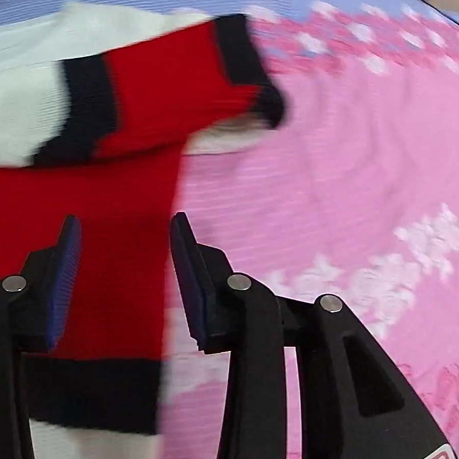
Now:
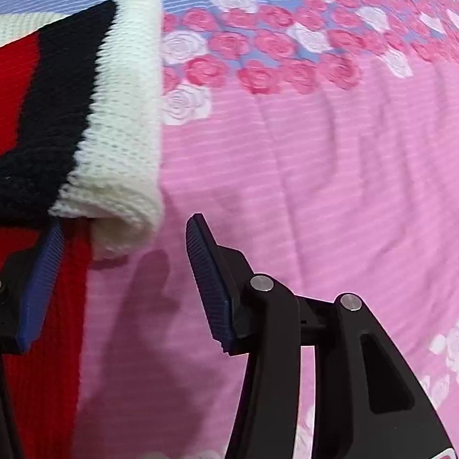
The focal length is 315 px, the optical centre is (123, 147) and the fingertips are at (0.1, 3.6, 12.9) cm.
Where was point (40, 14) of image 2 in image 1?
[125, 8]
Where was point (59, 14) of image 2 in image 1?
[141, 12]
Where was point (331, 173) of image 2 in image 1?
[321, 123]
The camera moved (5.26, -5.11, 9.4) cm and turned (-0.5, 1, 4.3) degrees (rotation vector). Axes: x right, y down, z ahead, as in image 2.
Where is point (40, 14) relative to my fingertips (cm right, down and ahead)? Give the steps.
Match in image 1: (125, 8)
Lens distortion: too large to triangulate
Depth by eye: about 24.9 cm
Right of the camera: about -7.3 cm
Down from the camera: about -11.5 cm
Offset = (right, down, depth) - fingertips = (-7.3, -11.5, 24.9) - (0.1, 3.6, 12.9) = (-7.4, -15.1, 12.0) cm
Between the fingers? no
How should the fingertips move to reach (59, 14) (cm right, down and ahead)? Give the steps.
Match in image 1: (141, 12)
Lens distortion: too large to triangulate
Depth by eye: about 24.3 cm
Right of the camera: about -5.4 cm
Down from the camera: about -11.1 cm
Offset = (right, down, depth) - fingertips = (-5.4, -11.1, 24.3) - (0.1, 3.6, 12.9) = (-5.5, -14.7, 11.4) cm
Between the fingers? no
